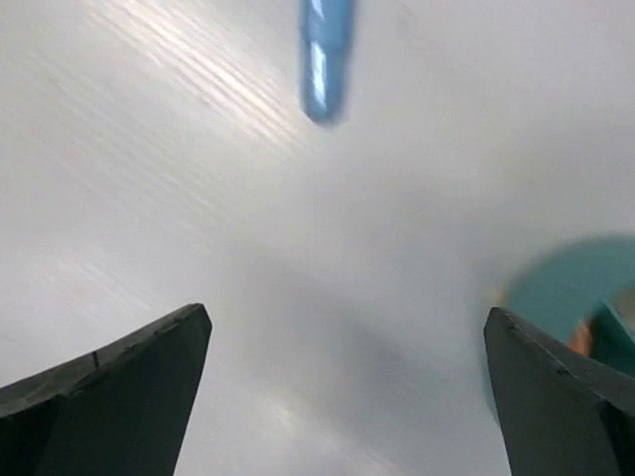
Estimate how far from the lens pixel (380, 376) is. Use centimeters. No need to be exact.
Approximately 30 cm.
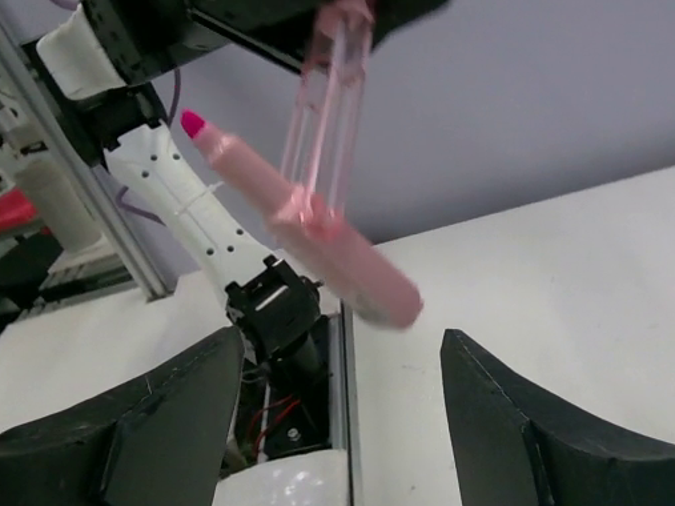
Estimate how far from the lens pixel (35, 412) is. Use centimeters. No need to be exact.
Approximately 70 cm.
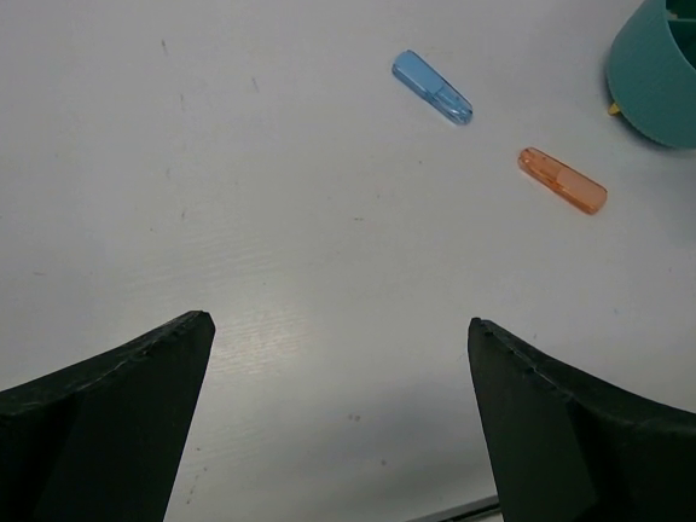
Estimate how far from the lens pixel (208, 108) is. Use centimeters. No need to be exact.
Approximately 41 cm.
